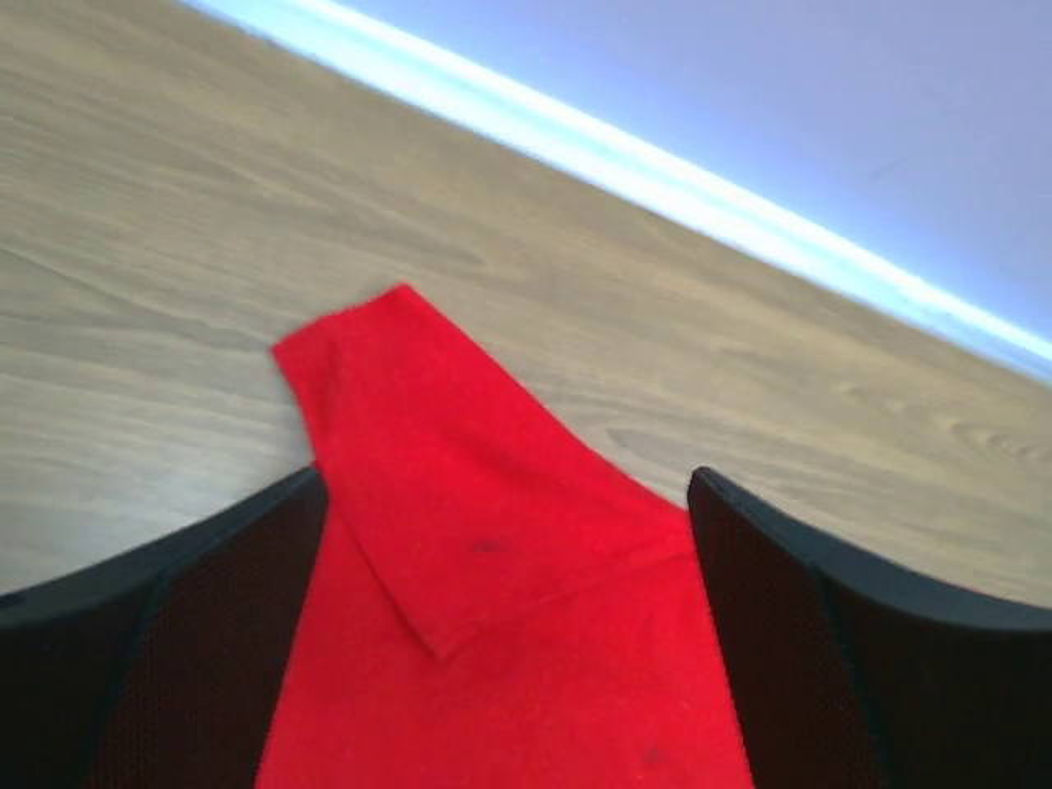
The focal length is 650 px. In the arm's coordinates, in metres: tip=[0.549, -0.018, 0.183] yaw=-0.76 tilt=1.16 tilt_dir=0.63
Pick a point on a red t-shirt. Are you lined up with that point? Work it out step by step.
Red t-shirt: pixel (505, 633)
Going straight down, the gripper lands at: (391, 523)
Offset right in the image ≈ 0.055 m
Offset up in the image ≈ -0.049 m
Image right, in the arm's axes = (cos(yaw), sin(yaw)) = (cos(-0.76), sin(-0.76)) = (0.725, -0.689)
Image up, in the arm's axes = (-sin(yaw), cos(yaw)) = (0.689, 0.725)
Move = offset right · image right + offset up · image up = 0.055 · (0.725, -0.689) + (-0.049) · (0.689, 0.725) = (0.006, -0.073) m
Target = tip + move = (0.549, -0.018) + (0.006, -0.073) = (0.555, -0.091) m
Length of the move = √(0.006² + (-0.073)²) = 0.073 m
Lined up (within 0.02 m)? 0.073 ≥ 0.02, so no
